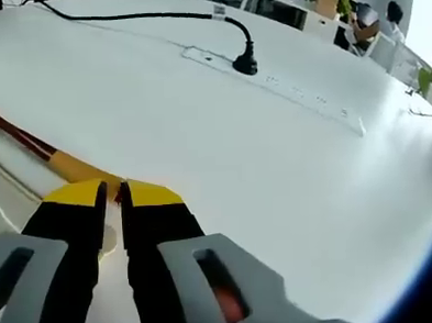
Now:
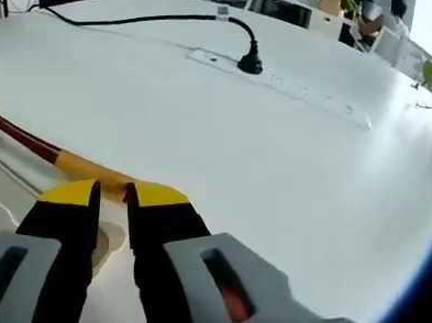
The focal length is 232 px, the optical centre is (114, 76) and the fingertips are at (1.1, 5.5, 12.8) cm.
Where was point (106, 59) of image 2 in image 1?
[99, 55]
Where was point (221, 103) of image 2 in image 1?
[215, 103]
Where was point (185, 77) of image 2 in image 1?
[180, 76]
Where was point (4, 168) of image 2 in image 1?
out of view
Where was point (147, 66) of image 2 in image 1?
[141, 63]
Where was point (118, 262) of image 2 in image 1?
[112, 262]
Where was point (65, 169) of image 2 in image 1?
[58, 169]
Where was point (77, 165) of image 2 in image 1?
[69, 163]
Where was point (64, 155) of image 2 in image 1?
[58, 155]
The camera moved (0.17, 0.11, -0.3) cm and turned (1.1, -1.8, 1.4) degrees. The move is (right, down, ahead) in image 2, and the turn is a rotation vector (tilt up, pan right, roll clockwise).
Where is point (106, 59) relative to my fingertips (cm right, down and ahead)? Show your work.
In image 1: (99, 55)
Lens distortion: small
Without the rotation = (99, 55) rotated by (-1.1, 1.8, -1.4) degrees = (106, 60)
Shift in y = 60 - 59 = 1 px, too small to triangulate
Estimated depth ≈ 30.4 cm
Right of the camera = (x - centre x) × depth / focal length = (106 - 114) × 30.4 / 232 = -1.0 cm
Down from the camera = (y - centre y) × depth / focal length = (59 - 76) × 30.4 / 232 = -2.2 cm
Offset = (right, down, depth) - fingertips = (-1.0, -2.2, 30.4) - (1.1, 5.5, 12.8) = (-2.1, -7.7, 17.6) cm
Between the fingers? no
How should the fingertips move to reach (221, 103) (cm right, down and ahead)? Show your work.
In image 1: (215, 103)
Lens distortion: too large to triangulate
Estimated depth ≈ 21.5 cm
Right of the camera ≈ 10.8 cm
Down from the camera ≈ 2.8 cm
Offset = (right, down, depth) - fingertips = (10.8, 2.8, 21.5) - (1.1, 5.5, 12.8) = (9.7, -2.7, 8.7) cm
Between the fingers? no
